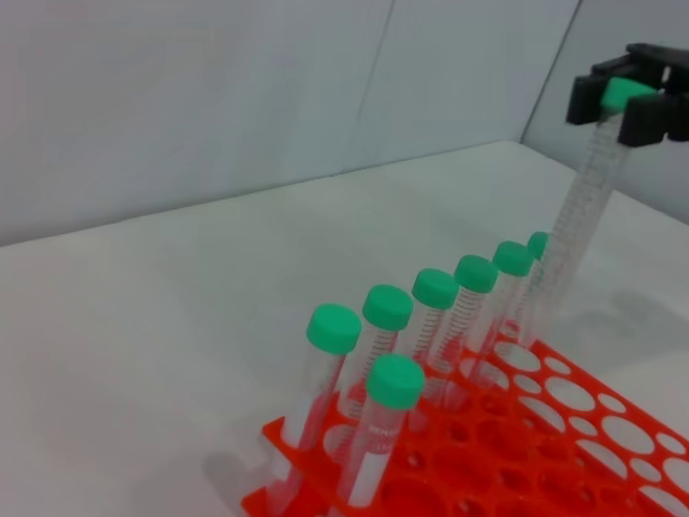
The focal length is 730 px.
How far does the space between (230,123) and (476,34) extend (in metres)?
0.343

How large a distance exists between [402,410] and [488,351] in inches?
6.70

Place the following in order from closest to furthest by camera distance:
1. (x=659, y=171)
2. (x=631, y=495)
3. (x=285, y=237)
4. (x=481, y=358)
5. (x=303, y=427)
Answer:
(x=303, y=427) < (x=631, y=495) < (x=481, y=358) < (x=285, y=237) < (x=659, y=171)

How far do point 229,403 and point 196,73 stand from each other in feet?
0.830

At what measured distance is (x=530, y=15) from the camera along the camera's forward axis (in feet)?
2.827

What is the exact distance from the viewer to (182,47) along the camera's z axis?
0.509 metres

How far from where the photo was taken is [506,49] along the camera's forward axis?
0.862 m

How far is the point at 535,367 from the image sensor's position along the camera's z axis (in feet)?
1.488

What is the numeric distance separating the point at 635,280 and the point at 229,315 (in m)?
0.430

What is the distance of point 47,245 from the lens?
0.477m

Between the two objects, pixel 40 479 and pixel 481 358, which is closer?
pixel 40 479

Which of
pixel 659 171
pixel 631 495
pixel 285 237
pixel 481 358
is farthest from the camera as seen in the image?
pixel 659 171

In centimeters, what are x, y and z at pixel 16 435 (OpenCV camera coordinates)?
(-15.2, 8.2, 34.2)

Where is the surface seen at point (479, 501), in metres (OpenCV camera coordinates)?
(0.059, 0.106, 0.322)

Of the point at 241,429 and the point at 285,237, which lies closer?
the point at 241,429

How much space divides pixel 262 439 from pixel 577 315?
0.333 meters

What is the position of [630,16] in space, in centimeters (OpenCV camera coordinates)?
(35.0, -29.7, 90.4)

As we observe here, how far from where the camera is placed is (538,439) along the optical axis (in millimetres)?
391

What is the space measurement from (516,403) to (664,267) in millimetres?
427

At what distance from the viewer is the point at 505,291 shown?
1.350 feet

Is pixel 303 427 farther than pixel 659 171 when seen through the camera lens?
No

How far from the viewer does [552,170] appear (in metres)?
0.937

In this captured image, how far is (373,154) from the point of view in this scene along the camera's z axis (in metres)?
0.766
